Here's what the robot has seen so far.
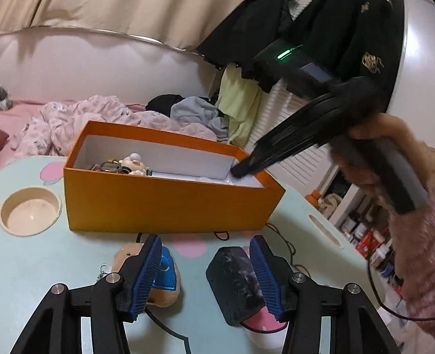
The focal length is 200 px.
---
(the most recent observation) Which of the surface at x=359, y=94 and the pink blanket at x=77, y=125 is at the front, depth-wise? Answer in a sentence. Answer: The surface at x=359, y=94 is closer.
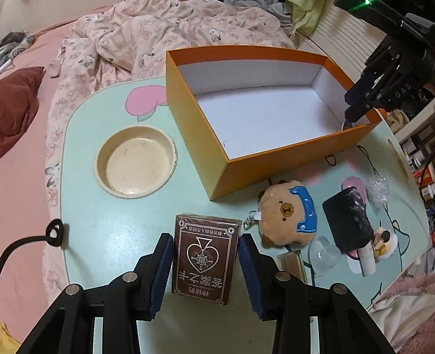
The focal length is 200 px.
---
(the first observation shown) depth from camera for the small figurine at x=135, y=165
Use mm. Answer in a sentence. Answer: The small figurine at x=135, y=165 sits about 232 mm away.
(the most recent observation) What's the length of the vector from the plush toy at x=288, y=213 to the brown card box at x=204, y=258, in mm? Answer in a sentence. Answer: The distance is about 72 mm.
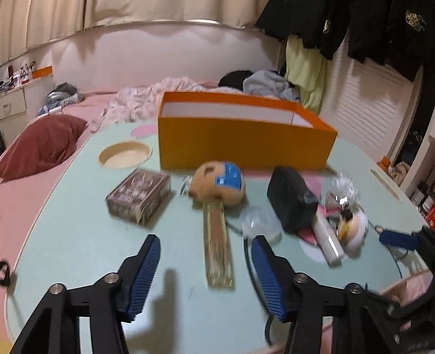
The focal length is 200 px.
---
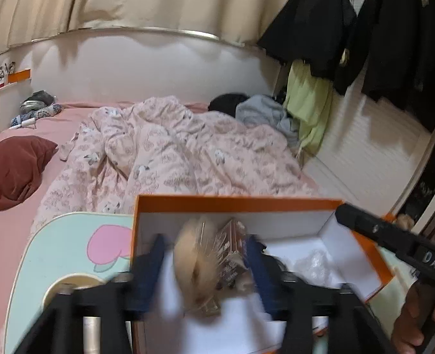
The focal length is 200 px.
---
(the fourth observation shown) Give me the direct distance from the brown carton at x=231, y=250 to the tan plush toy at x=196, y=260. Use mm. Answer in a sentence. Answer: I'd say 49 mm.
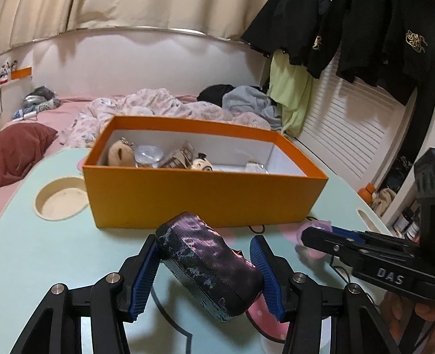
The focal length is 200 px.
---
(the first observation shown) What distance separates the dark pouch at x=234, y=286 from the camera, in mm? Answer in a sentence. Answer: I'd estimate 127 mm.
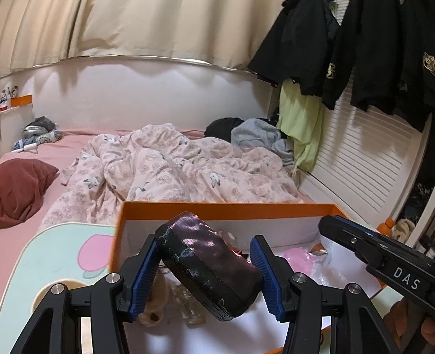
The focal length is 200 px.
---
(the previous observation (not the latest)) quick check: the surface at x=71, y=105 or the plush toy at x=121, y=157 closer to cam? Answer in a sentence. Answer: The plush toy at x=121, y=157 is closest.
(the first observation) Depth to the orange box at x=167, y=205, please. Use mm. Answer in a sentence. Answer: It's 170 mm away.
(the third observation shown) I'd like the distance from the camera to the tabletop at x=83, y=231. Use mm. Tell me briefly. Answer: 142 mm.
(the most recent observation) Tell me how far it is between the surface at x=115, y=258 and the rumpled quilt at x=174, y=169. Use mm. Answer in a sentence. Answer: That's roughly 488 mm.
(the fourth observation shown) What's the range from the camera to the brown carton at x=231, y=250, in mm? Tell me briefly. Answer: 152 mm from the camera.
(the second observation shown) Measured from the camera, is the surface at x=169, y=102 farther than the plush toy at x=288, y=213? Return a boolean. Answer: True
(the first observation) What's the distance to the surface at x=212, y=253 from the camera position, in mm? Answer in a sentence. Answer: It's 195 mm away.
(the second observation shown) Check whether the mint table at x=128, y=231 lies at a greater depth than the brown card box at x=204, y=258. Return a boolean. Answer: True
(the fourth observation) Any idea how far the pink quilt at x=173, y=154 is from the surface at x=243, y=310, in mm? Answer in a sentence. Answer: I'd say 423 mm.
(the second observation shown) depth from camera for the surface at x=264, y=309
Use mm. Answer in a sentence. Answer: The camera is 62 mm from the surface at x=264, y=309.
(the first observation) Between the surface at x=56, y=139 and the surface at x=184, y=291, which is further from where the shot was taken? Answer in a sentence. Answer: The farther one is the surface at x=56, y=139.
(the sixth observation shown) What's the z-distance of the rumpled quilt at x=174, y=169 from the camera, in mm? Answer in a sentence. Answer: Its depth is about 587 mm.
